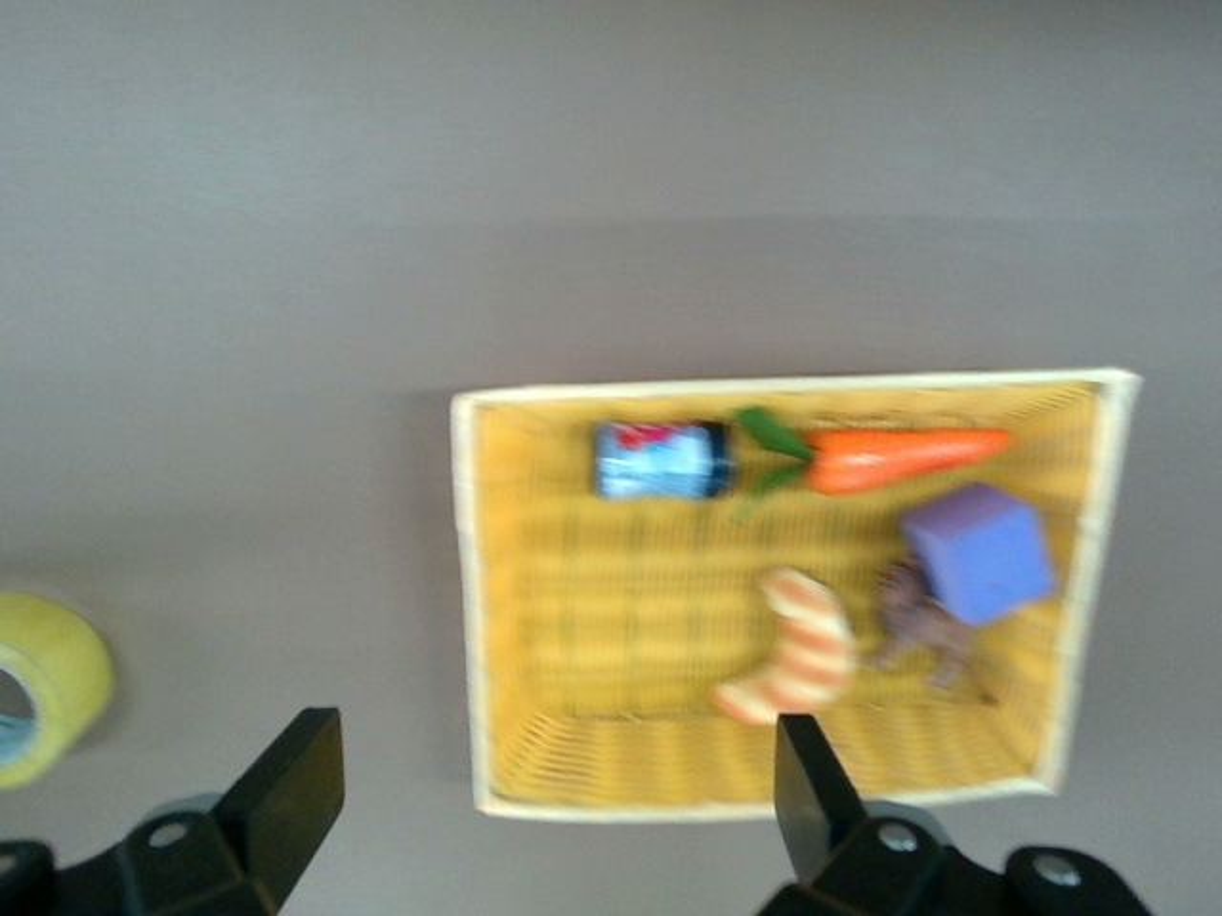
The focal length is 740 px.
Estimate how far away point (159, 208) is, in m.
0.42
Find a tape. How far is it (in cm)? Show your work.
Position in the image: (52, 653)
Edge pixels: (57, 605), (57, 760)
Apparent size = 760 - 605 = 155 px
Physical size ≈ 9.5 cm
Depth = focal length × physical size / apparent size = 740 × 9.5 / 155 = 45.4 cm
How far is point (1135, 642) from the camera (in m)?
0.56
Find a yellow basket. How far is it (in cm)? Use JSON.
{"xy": [608, 609], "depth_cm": 50.6}
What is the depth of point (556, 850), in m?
0.56
